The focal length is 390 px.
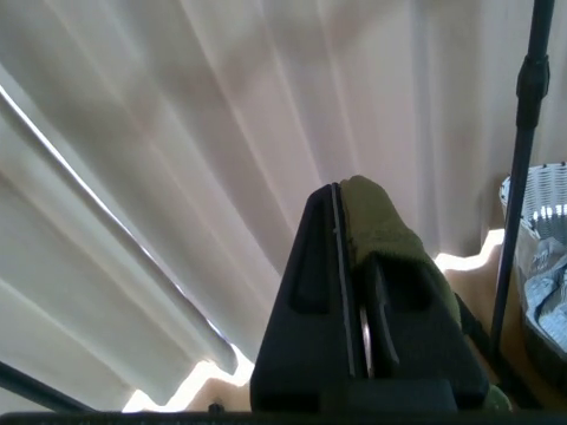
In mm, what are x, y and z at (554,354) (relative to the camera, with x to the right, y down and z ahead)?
(586, 309, 789)

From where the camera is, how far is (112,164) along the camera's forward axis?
66.9 cm

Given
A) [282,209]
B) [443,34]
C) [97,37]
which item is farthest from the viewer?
[282,209]

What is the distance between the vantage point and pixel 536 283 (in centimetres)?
59.6

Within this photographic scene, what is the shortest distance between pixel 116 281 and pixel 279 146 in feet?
1.59

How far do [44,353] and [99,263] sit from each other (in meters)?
0.28

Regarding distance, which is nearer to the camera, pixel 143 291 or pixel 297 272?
pixel 297 272

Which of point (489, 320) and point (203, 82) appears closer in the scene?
point (203, 82)

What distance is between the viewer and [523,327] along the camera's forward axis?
888 millimetres

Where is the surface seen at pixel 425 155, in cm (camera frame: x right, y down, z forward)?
(32.2, -13.1, 85.5)

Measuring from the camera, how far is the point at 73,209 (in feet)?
2.27

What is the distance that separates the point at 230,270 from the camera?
946mm

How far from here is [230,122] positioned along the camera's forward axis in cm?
70.4

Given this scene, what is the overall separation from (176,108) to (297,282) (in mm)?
585

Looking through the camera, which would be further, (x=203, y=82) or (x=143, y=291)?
(x=143, y=291)

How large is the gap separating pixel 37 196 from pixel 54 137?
165mm

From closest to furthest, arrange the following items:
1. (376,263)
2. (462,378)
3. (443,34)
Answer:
(462,378) < (376,263) < (443,34)

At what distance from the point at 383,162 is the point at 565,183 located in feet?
1.29

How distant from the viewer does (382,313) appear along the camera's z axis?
0.263 feet

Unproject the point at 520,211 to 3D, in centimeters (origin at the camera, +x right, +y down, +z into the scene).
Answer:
(37.8, -0.1, 58.9)

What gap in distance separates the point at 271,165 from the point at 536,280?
0.51 m

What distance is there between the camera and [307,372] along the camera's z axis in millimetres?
71

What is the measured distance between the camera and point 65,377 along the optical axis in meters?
1.01
